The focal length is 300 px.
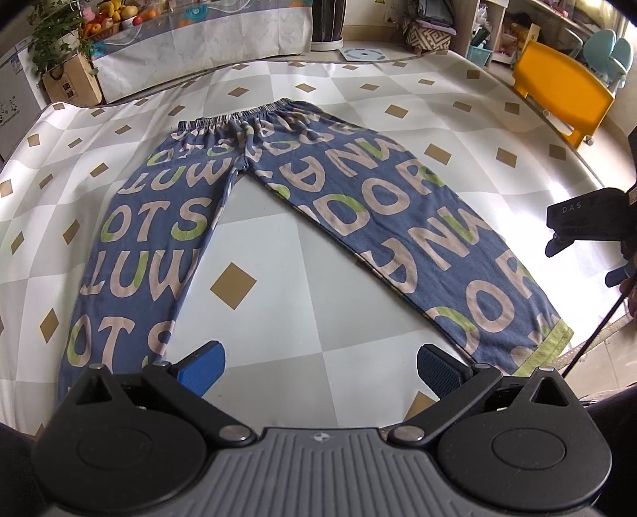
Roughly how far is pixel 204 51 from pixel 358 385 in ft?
5.624

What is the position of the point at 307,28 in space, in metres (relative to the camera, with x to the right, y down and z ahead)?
(-0.072, -1.353, 1.197)

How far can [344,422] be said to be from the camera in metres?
0.258

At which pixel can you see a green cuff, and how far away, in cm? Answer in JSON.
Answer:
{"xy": [550, 350], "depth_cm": 27.5}

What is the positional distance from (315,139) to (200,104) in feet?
1.236

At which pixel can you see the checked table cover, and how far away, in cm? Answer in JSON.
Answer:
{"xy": [358, 92], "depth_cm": 65.3}

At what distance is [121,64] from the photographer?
1014 mm

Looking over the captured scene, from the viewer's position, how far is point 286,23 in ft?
3.765

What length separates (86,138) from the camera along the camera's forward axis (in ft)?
1.890

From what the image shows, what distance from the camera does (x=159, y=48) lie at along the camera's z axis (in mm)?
1044

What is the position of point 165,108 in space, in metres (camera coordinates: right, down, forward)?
(-0.424, -0.460, 0.640)

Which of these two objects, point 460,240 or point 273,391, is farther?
point 460,240

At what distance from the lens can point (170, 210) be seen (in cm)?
38.5

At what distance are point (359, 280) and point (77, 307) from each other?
1.273 feet

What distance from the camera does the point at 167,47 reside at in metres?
1.057

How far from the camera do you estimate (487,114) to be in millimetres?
547

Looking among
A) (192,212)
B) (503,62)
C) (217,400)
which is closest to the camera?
(217,400)

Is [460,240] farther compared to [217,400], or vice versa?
[460,240]

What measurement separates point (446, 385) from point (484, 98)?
0.811 metres
